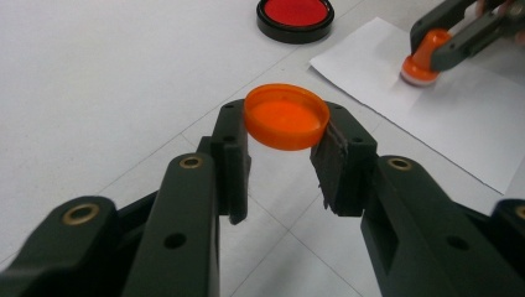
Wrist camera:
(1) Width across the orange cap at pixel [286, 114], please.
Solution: 2.6 cm.
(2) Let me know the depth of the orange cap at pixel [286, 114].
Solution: 8.2 cm.
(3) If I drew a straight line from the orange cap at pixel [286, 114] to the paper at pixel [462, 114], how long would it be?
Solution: 17.3 cm.
